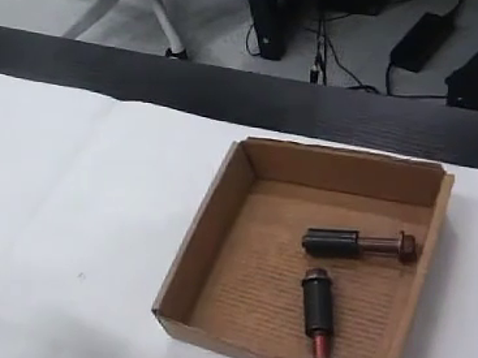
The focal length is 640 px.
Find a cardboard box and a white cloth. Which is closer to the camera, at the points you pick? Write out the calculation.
Cardboard box: pixel (229, 300), depth ≈ 45.1 cm
White cloth: pixel (64, 190), depth ≈ 55.5 cm
Comparison: 45.1 < 55.5
Closer: cardboard box
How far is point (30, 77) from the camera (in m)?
0.664
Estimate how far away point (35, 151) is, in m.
0.594
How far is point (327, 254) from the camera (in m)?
0.446
